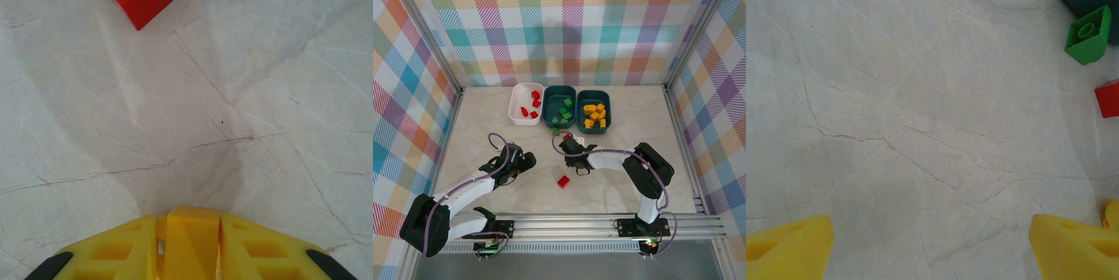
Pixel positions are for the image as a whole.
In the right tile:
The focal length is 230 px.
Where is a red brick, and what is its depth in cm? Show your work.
Pixel: (1108, 98)
Edge pixels: (1106, 82), (1106, 118)
Size in pixels = 118 − 82 = 36 px
True size ≈ 3.5 cm
Distance from the camera = focal length × true size ÷ size in pixels = 230 × 3.5 ÷ 36 = 22.4 cm
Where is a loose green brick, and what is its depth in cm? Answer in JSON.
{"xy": [1088, 35], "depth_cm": 19.9}
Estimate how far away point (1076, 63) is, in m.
0.220
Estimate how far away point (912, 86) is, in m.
0.150
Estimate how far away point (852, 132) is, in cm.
13.3
